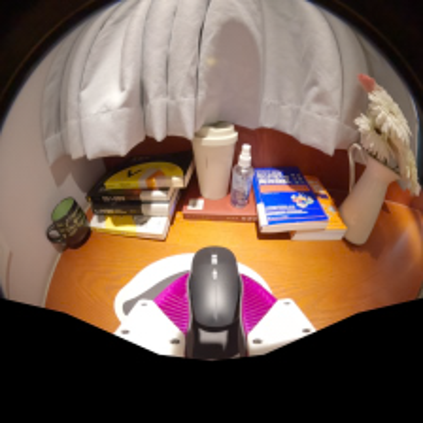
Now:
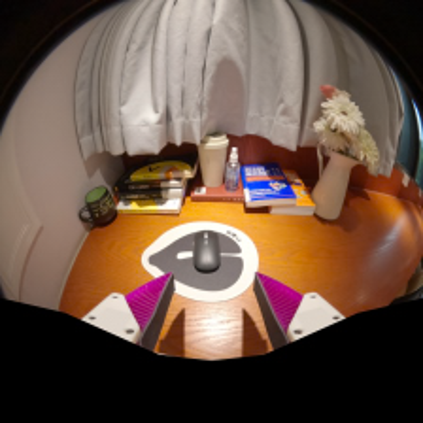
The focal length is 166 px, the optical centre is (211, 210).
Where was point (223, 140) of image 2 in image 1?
[230, 134]
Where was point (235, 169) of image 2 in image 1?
[246, 176]
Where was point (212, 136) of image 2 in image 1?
[213, 127]
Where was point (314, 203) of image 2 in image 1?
[345, 224]
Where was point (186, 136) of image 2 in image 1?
[171, 127]
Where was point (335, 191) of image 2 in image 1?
[370, 211]
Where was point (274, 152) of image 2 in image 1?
[296, 152]
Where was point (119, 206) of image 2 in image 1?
[93, 223]
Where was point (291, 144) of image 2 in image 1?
[329, 145]
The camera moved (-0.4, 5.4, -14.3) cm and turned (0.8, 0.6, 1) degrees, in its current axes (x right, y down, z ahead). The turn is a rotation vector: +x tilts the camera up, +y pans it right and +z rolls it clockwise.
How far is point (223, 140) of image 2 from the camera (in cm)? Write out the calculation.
Match in image 1: (230, 134)
Lens distortion: too large to triangulate
Estimated depth ≈ 42.4 cm
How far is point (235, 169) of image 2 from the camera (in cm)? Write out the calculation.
Match in image 1: (246, 176)
Lens distortion: small
Without the rotation = (246, 176) rotated by (-0.8, -0.6, -1) degrees = (244, 178)
Parallax in x = 244 − 235 = 9 px, too small to triangulate
Estimated depth ≈ 44.8 cm
